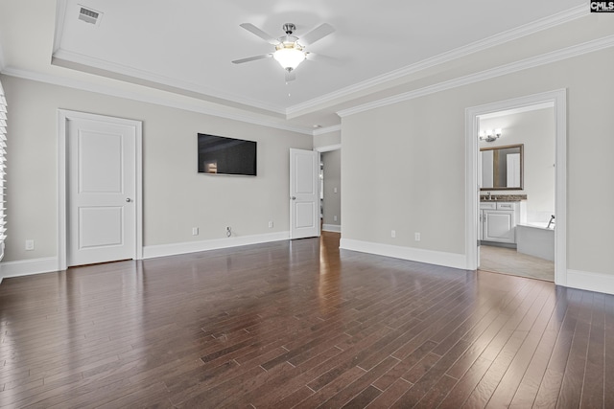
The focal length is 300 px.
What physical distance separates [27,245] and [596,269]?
261 inches

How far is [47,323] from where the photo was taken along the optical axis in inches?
95.0

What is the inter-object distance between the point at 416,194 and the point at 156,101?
4.40m

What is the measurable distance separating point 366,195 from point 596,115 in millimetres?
3044

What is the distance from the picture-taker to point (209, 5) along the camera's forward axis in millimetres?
2752

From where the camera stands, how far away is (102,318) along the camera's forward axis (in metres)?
2.51

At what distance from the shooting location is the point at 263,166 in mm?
6430

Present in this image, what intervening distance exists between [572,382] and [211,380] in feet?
6.46

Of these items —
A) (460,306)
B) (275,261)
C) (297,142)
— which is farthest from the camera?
(297,142)

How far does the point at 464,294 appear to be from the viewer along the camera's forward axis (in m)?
3.09

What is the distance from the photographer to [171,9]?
2801mm

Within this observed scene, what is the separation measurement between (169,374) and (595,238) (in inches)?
162

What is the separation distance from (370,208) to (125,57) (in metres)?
4.16

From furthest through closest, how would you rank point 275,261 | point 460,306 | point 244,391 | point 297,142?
point 297,142 → point 275,261 → point 460,306 → point 244,391

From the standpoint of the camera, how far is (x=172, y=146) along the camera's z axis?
513cm

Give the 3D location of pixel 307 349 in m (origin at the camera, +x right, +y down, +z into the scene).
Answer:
(0.00, 0.96, 2.01)

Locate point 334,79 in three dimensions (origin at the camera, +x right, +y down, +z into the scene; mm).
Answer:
(404, -1855, 4480)

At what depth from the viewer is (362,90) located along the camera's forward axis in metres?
4.76

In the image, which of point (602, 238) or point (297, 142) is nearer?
point (602, 238)

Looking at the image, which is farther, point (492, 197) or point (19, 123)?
point (492, 197)

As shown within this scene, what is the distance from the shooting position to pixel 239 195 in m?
6.04

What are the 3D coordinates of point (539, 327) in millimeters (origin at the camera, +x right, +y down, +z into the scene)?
(1782, 940, 2324)

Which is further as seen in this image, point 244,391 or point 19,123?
point 19,123
